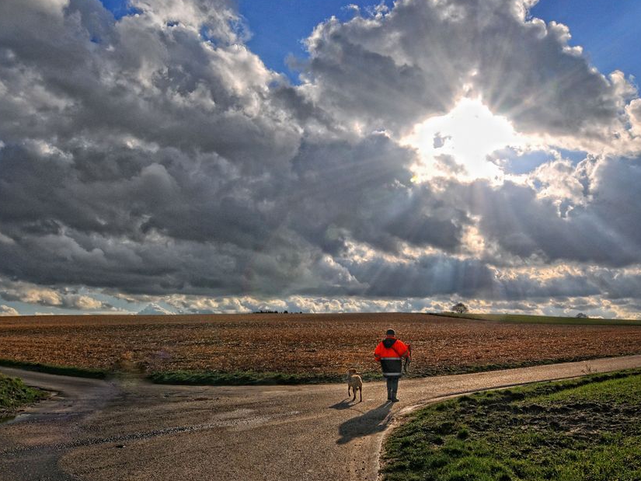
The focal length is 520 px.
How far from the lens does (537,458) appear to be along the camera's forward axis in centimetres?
938

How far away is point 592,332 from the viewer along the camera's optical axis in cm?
6394

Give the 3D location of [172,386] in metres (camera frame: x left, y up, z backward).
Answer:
(5.95, -5.85, -20.83)

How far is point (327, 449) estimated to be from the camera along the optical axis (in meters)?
10.1

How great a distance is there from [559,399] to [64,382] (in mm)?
19757

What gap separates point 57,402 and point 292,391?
791cm

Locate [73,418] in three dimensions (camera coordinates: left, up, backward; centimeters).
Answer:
(681, -490, -1432)

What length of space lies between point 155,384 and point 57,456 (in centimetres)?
1198

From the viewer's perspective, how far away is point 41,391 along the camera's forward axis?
64.2ft

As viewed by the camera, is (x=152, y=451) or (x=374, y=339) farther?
(x=374, y=339)

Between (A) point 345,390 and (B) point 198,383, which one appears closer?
(A) point 345,390

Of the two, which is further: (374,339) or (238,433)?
(374,339)

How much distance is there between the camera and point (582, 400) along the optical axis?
1382 centimetres

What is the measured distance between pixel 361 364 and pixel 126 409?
1301 centimetres

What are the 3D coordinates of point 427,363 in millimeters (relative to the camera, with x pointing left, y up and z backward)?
(-5289, -6055, -25754)

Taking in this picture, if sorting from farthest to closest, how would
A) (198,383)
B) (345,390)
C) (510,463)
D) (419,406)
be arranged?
(198,383)
(345,390)
(419,406)
(510,463)

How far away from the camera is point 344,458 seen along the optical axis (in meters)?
9.58

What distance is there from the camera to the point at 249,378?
21668 mm

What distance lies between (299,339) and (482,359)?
21.3m

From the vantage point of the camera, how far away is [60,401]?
17586 millimetres

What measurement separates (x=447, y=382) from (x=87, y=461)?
13237 mm

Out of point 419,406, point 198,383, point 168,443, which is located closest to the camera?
point 168,443

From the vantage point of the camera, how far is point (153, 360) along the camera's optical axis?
102 ft
